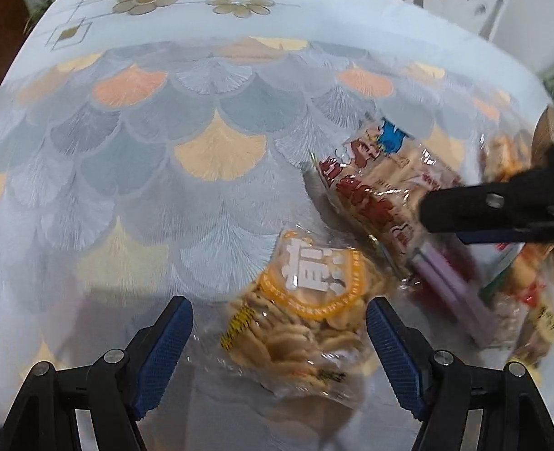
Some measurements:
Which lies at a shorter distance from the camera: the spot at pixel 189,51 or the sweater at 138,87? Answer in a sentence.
I don't see the sweater anywhere in the frame.

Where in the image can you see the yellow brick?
I can't see the yellow brick here.

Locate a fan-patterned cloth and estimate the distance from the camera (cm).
143,149, 15.8 cm

